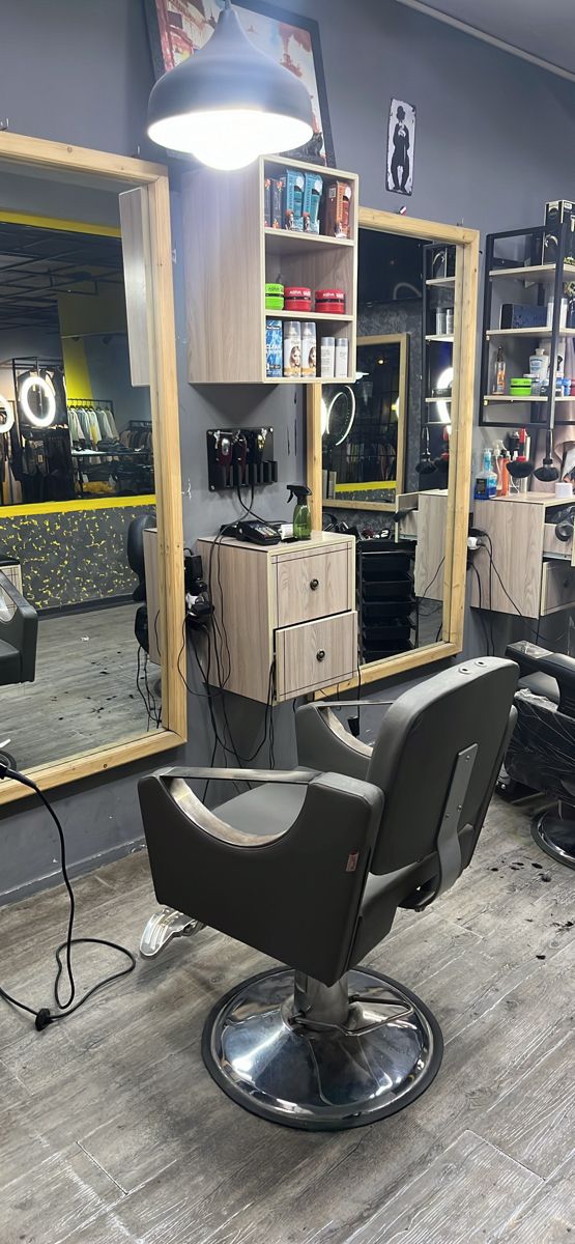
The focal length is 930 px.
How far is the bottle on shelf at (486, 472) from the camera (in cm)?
421.5
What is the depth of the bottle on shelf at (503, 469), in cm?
428.5
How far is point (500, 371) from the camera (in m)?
4.199
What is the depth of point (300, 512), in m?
3.109
